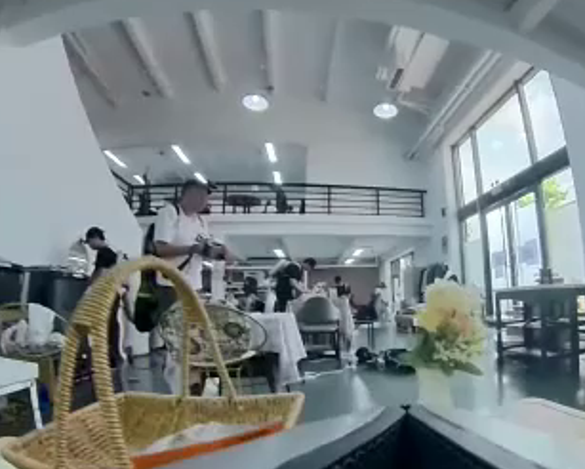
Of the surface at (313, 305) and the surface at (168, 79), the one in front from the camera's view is the surface at (313, 305).
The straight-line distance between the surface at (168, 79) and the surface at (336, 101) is thirteen feet.
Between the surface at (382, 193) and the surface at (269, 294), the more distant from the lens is the surface at (382, 193).
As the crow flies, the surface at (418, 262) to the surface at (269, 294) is thirteen feet.
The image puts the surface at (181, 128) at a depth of twenty-three feet.
